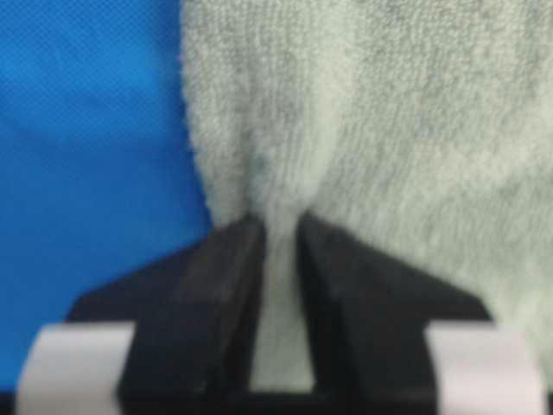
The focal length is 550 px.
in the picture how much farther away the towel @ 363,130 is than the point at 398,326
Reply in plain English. 0.051 metres more distance.
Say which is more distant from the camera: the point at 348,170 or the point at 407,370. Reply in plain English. It's the point at 348,170.
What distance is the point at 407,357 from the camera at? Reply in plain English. Its depth is about 0.085 metres.
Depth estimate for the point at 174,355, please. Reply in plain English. About 0.079 metres from the camera.
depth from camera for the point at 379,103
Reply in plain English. Estimated at 0.136 metres.
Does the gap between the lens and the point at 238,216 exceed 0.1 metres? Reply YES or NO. YES.
